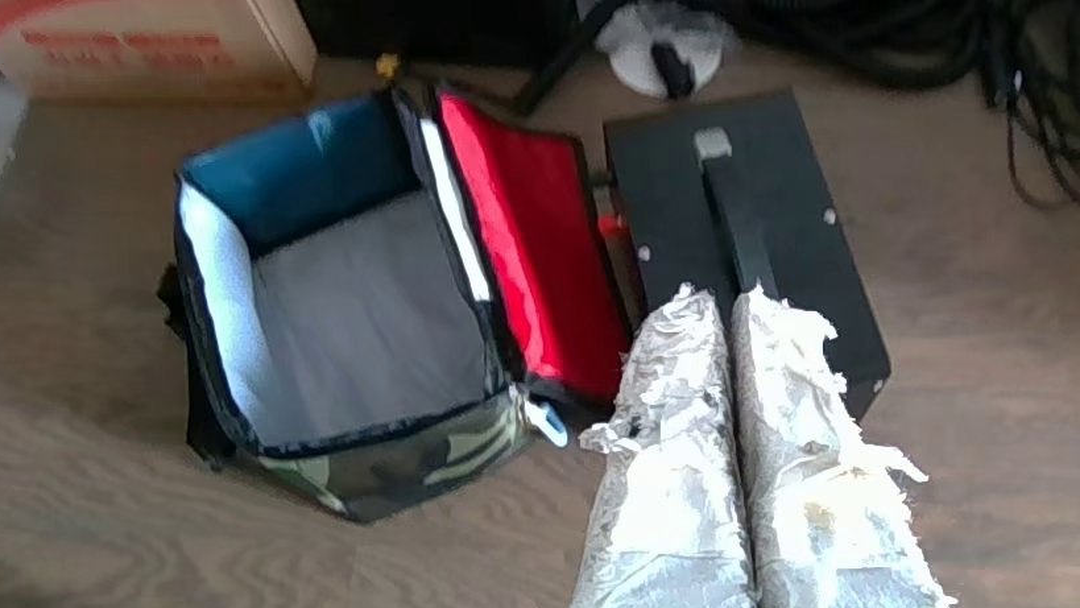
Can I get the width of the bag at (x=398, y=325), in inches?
Approximately 14.3 in
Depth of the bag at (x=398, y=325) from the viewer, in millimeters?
Approximately 767 mm
